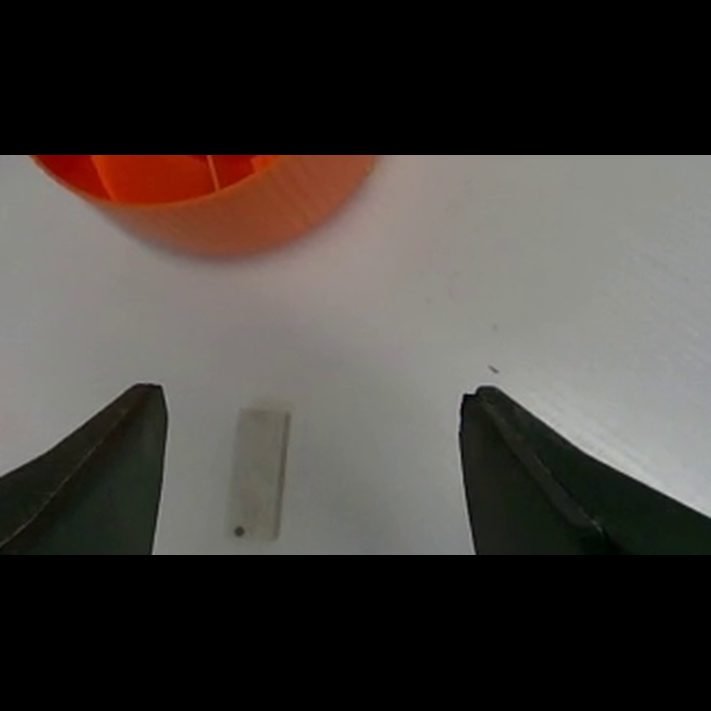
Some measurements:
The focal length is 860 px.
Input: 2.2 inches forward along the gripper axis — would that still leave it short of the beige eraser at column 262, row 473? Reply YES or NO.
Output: YES.
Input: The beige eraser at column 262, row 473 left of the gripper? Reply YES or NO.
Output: YES.
